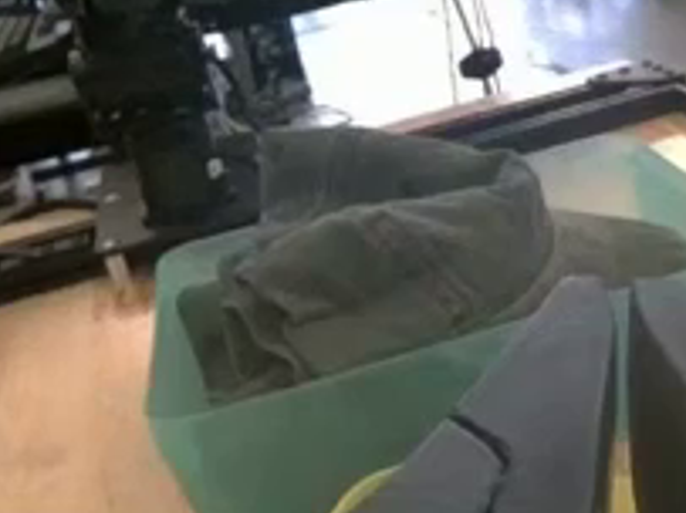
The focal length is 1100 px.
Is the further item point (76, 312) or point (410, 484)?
point (76, 312)

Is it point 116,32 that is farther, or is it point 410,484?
point 116,32

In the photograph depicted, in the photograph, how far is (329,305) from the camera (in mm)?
435

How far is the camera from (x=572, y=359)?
0.084 m

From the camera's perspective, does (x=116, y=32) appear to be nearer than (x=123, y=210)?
Yes

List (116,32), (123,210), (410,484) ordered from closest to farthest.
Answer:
1. (410,484)
2. (116,32)
3. (123,210)

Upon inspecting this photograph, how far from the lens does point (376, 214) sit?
44.7cm

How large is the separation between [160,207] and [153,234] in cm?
2.0

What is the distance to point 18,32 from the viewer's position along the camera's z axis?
120.4 centimetres

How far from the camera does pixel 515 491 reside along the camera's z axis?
65 millimetres

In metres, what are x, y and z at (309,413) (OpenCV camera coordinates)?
(-0.010, 0.055, 0.410)

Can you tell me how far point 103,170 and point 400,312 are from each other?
52.9 centimetres

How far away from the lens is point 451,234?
1.451 feet

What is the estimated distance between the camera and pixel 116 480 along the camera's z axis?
516mm

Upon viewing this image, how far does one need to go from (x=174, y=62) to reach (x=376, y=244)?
0.332 meters

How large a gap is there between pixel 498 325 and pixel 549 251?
5.4cm

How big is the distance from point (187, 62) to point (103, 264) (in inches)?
5.95

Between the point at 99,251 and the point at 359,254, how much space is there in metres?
0.352

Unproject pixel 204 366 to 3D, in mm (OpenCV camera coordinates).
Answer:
(-53, 43, 465)

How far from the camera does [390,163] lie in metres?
0.496

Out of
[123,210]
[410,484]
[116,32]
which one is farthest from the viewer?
[123,210]

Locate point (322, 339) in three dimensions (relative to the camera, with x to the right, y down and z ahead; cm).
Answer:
(-0.6, 3.1, 43.0)

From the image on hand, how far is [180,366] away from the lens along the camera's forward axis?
0.471 m
